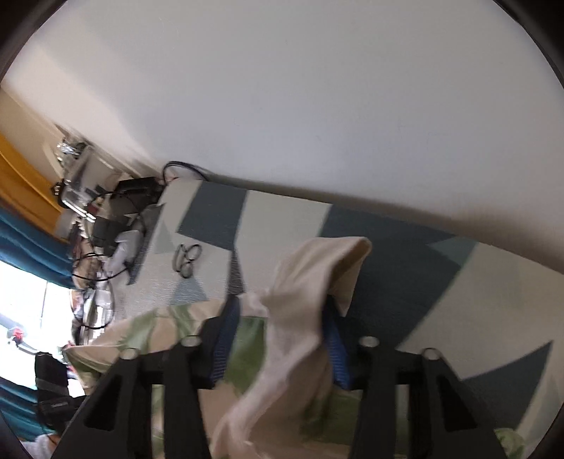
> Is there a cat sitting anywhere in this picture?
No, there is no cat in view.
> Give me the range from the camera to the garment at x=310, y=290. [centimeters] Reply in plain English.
I'd say 10.8 cm.
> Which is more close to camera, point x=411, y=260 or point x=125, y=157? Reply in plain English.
The closer one is point x=411, y=260.
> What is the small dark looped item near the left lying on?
The grey and white patterned surface
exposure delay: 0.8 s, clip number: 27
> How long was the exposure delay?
The exposure delay was 0.8 s.
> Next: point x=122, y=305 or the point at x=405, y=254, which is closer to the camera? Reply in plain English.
The point at x=405, y=254.
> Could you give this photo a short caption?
Gripper over rumpled fabric on a patterned surface
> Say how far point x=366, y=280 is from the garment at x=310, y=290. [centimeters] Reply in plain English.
It's about 4.0 cm.
